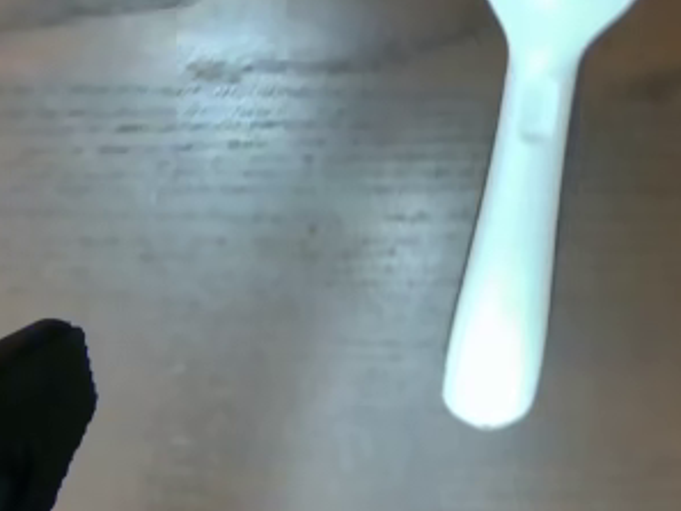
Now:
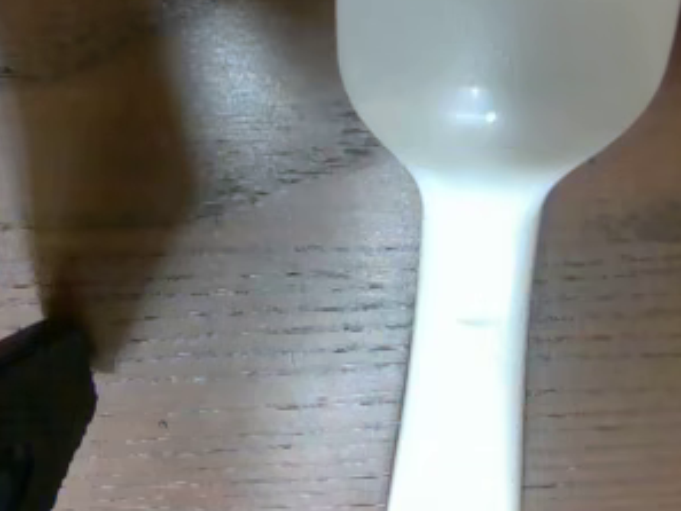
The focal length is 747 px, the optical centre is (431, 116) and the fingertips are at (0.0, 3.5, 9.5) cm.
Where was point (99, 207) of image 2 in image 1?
[305, 59]
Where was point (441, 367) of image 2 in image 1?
[509, 172]
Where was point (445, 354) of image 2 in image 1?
[512, 162]
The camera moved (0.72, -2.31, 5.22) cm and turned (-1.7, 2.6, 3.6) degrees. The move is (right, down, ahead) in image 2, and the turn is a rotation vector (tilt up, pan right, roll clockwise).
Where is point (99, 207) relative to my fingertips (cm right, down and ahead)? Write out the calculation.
In image 1: (305, 59)
Lens distortion: small
Corrected for the turn = (305, 59) rotated by (1.7, -2.6, -3.6) degrees = (265, 45)
Shift in x = 265 - 99 = 166 px
Pixels from centre = 265 - 431 = -166 px
Depth = (focal length * move right - pixels from centre * move ahead) / shift = (747 * 0.72 - (-166) * 5.22) / 166 = (537.84 - (-866.52)) / 166 = 1404.36 / 166 = 8.5 cm
Right of the camera = (x - centre x) * depth / focal length = (99 - 431) * 8.5 / 747 = -3.8 cm
Down from the camera = (y - centre y) * depth / focal length = (207 - 116) * 8.5 / 747 = 1.0 cm
From the fingertips = (right, down, depth) - fingertips = (-3.8, 1.0, 8.5) - (0.0, 3.5, 9.5) = (-3.8, -2.5, -1.0) cm
If I closed now, would that point be between the fingertips? no
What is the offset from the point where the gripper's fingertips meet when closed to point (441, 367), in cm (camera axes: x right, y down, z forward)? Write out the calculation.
In image 1: (509, 172)
Lens distortion: small
Corrected for the turn = (509, 172) rotated by (1.7, -2.6, -3.6) degrees = (477, 146)
Shift in y = 146 - 367 = -221 px
Pixels from centre = 146 - 116 = 30 px
Depth = (focal length * move down - pixels from centre * move ahead) / shift = (747 * (-2.31) - 30 * 5.22) / (-221) = (-1725.57 - 156.6) / (-221) = -1882.17 / (-221) = 8.5 cm
Right of the camera = (x - centre x) * depth / focal length = (441 - 431) * 8.5 / 747 = 0.1 cm
Down from the camera = (y - centre y) * depth / focal length = (367 - 116) * 8.5 / 747 = 2.9 cm
From the fingertips = (right, down, depth) - fingertips = (0.1, 2.9, 8.5) - (0.0, 3.5, 9.5) = (0.1, -0.6, -1.0) cm
If I closed now, would that point be between the fingertips? yes
